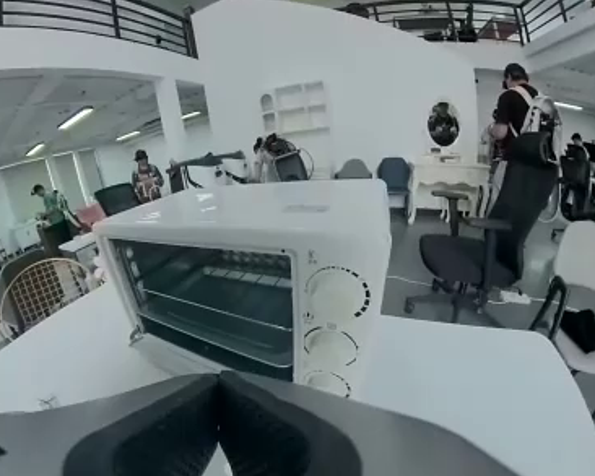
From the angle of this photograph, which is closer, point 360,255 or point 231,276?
point 360,255

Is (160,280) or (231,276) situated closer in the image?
(160,280)

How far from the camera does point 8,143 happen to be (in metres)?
2.208

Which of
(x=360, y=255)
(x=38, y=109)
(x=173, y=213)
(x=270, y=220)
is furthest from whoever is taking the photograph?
(x=38, y=109)

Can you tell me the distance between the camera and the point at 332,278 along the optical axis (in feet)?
0.671

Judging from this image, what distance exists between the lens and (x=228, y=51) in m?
3.074

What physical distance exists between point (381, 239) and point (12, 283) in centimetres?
158.4

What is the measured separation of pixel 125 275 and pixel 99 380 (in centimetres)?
20.7

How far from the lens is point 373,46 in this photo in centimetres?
287.9

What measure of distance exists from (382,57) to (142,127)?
14.876ft

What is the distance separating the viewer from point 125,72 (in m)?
2.119

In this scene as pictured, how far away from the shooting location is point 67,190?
3607 millimetres

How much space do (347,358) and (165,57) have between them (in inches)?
155.63

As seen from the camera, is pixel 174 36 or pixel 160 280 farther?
pixel 174 36

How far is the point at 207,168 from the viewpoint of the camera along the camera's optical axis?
2.743 meters

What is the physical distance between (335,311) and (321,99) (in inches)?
141.85

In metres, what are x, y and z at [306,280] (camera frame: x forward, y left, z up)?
(0.216, -0.008, -0.037)

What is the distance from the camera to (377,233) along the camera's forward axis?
18.9cm

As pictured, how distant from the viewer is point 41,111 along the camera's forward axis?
79.21 inches

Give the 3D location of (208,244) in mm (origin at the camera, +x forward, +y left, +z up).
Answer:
(246, 93, -6)

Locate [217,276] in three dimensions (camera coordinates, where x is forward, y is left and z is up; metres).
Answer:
(0.527, 0.179, -0.089)

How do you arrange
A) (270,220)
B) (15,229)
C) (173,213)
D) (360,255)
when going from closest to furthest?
(360,255), (270,220), (173,213), (15,229)

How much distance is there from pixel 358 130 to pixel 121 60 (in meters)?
3.131
